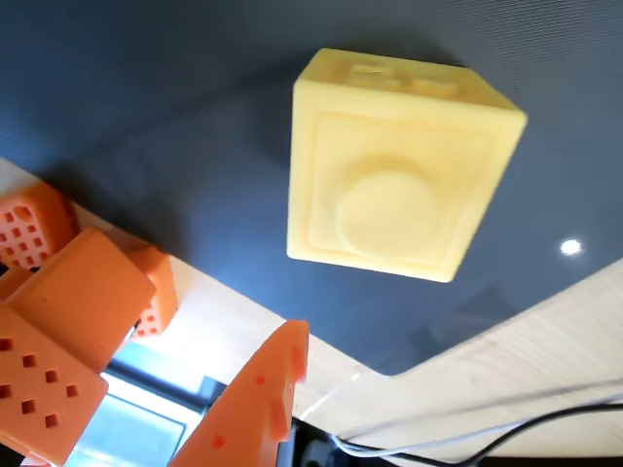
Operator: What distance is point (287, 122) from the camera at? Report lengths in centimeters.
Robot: approximately 12.7 centimeters
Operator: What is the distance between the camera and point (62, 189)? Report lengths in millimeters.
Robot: approximately 170 millimeters
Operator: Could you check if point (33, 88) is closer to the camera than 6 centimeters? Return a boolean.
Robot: false
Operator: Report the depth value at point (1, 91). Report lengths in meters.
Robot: approximately 0.138 meters
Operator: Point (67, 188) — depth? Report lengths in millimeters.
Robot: approximately 169 millimeters
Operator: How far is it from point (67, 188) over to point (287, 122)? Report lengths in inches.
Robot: approximately 4.8 inches
